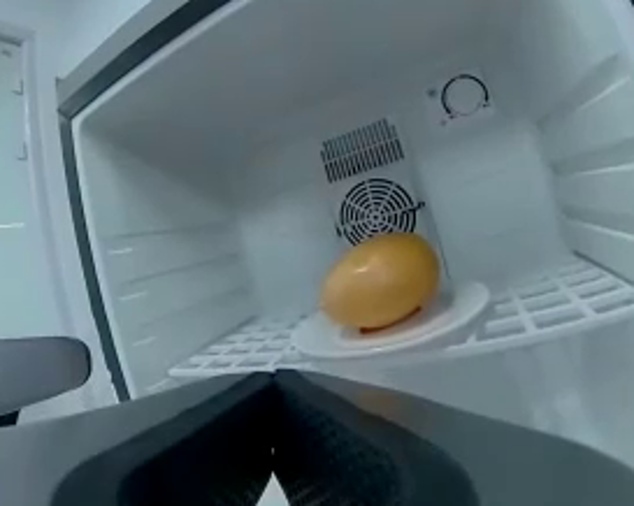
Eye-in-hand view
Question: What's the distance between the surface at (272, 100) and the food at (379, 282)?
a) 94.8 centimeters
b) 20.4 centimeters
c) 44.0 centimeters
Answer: b

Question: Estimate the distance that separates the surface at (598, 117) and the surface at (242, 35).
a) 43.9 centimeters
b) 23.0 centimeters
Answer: b

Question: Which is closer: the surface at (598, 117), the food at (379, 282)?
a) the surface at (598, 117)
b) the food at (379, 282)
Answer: a

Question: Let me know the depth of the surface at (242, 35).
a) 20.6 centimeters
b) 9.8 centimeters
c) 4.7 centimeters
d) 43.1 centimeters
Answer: a

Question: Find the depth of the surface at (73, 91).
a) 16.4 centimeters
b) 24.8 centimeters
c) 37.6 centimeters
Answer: b

